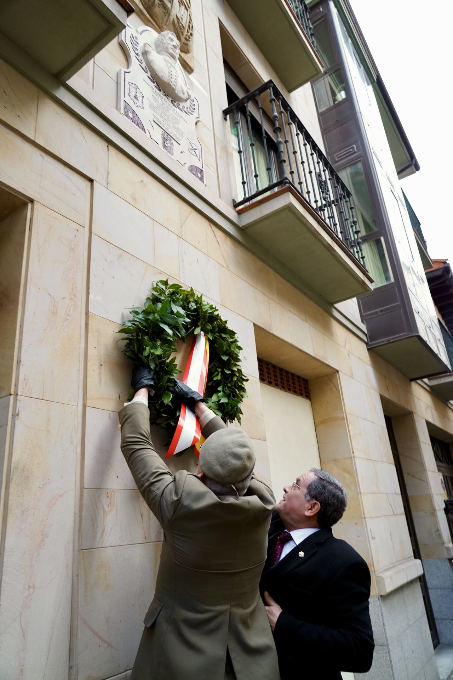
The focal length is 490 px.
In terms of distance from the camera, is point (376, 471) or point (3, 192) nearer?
point (3, 192)

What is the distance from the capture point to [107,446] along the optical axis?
2688mm

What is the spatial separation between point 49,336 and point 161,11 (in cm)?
368

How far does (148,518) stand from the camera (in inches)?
112

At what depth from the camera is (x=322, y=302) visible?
6602 millimetres

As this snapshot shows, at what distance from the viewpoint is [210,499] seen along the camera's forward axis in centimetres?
201

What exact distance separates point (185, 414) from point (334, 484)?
3.16ft

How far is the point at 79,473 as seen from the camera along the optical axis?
2.51 metres

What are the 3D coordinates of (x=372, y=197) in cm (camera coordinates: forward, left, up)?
(875, -260, 254)

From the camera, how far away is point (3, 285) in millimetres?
2615

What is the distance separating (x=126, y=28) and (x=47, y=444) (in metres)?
3.56

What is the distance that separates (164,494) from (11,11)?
8.92 ft

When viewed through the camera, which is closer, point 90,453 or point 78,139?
point 90,453

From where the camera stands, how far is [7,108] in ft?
9.03

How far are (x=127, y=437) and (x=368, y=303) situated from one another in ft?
22.3

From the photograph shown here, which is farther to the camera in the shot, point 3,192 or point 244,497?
point 3,192

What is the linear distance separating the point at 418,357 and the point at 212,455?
24.5 ft

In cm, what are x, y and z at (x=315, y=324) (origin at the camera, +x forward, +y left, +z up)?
(619, -112, 19)

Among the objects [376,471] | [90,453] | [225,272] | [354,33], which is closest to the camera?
[90,453]

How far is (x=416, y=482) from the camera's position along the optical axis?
30.0ft

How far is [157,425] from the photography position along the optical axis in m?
3.06

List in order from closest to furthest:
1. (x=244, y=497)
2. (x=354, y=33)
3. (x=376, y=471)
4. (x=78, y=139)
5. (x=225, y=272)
(x=244, y=497)
(x=78, y=139)
(x=225, y=272)
(x=376, y=471)
(x=354, y=33)

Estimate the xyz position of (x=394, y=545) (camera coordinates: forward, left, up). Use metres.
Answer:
(6.60, -2.26, -2.77)
